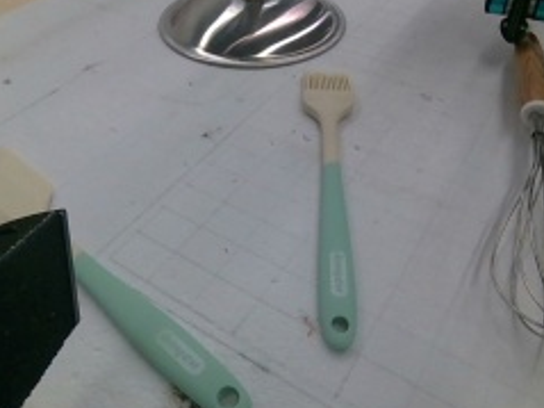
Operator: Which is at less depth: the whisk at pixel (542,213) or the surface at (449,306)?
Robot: the surface at (449,306)
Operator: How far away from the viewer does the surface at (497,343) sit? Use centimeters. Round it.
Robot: around 20 cm
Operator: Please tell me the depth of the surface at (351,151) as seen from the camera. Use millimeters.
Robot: around 285 mm
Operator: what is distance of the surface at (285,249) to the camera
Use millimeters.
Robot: around 234 mm
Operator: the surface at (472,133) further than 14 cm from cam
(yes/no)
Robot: yes
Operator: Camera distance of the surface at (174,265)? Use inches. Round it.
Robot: around 9 in
